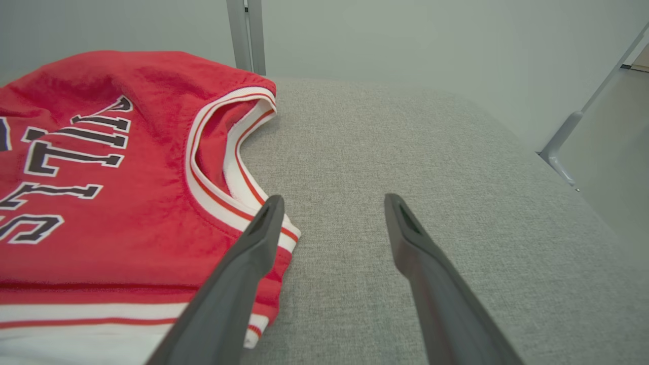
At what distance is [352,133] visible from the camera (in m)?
0.268

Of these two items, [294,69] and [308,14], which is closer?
[308,14]

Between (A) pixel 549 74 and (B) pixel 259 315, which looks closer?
(B) pixel 259 315

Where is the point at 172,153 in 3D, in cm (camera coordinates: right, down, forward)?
(-12.2, -2.2, 19.8)

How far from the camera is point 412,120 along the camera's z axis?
12.21 inches

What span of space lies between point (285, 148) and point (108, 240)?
0.475 ft

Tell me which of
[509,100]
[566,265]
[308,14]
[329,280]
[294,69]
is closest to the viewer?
[329,280]

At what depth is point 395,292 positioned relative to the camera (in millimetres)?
151

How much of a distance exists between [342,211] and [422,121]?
0.189m

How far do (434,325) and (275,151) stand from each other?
0.190 metres

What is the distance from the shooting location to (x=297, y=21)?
0.587 meters

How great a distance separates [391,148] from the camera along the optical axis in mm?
256

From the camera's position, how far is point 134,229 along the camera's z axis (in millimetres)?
153

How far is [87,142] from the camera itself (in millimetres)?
199

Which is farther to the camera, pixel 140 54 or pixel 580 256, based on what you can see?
pixel 140 54

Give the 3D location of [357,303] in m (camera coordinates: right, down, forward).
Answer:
(0.019, 0.071, 0.145)

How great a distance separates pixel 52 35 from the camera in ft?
1.818

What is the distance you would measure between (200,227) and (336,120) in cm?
18.4

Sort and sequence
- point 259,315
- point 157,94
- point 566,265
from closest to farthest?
point 259,315, point 566,265, point 157,94

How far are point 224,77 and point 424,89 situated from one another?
32.4 centimetres

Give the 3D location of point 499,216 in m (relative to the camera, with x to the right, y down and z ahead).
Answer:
(0.148, 0.030, 0.208)

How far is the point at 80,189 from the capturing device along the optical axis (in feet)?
0.561

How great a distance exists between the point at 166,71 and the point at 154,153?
0.074 m
